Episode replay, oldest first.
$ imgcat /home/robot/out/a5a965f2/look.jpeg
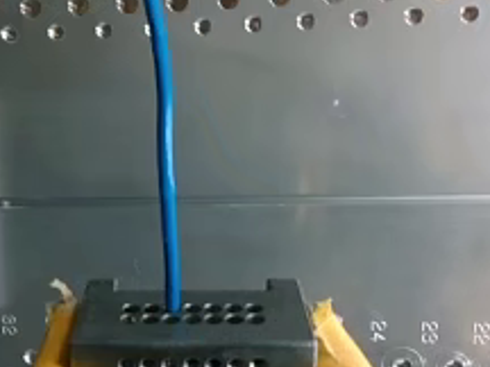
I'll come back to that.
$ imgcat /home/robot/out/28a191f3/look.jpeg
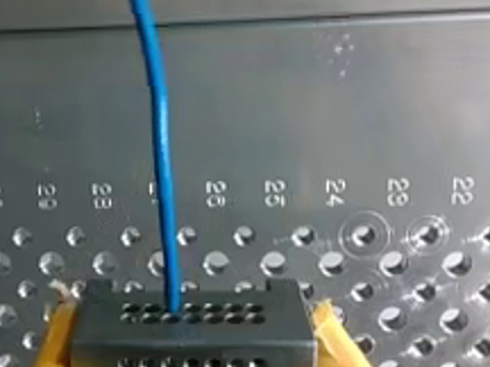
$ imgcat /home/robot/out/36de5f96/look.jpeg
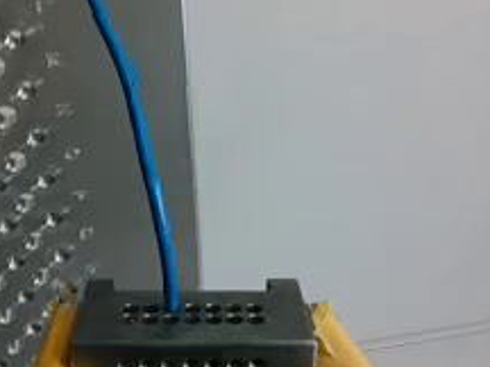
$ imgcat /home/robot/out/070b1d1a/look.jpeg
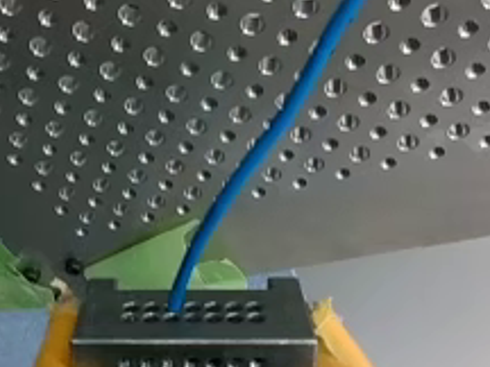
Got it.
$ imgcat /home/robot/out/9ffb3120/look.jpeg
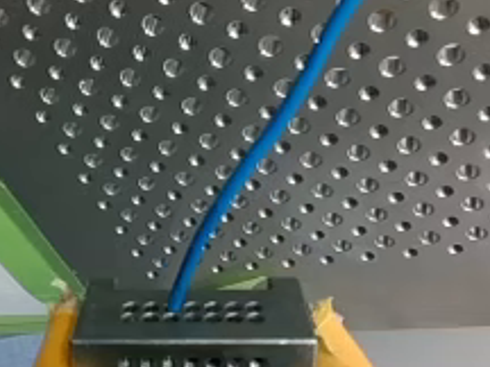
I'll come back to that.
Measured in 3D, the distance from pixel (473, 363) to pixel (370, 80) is 0.399 m.
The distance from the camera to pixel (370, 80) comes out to 0.268 m.
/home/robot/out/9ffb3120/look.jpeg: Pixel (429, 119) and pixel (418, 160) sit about 0.019 m from each other.
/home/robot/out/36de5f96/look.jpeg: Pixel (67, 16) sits 0.247 m from the camera.
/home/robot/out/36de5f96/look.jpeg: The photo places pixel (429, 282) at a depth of 1.309 m.
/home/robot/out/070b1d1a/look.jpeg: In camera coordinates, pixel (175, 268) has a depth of 0.367 m.
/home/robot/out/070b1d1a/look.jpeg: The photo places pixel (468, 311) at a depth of 0.585 m.
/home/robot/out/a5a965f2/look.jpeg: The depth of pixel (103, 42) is 0.277 m.
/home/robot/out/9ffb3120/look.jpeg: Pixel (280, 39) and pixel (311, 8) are 0.018 m apart.
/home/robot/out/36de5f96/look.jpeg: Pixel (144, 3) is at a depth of 0.252 m.
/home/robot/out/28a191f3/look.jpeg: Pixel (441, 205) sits 0.232 m from the camera.
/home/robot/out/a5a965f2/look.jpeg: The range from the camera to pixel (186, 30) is 0.275 m.
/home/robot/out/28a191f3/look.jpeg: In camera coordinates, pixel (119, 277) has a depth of 0.241 m.
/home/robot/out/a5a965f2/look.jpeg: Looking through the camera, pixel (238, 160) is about 0.280 m away.
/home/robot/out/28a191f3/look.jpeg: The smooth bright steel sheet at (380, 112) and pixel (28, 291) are 0.139 m apart.
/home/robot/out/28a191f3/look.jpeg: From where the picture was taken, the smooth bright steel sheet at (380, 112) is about 0.227 m away.
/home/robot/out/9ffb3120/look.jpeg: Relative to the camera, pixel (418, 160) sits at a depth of 0.295 m.
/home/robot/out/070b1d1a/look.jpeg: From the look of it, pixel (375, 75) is 0.276 m from the camera.
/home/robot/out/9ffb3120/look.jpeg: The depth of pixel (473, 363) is 0.588 m.
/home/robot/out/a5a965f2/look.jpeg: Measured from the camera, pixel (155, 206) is 0.284 m away.
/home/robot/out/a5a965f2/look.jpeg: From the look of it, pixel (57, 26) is 0.277 m from the camera.
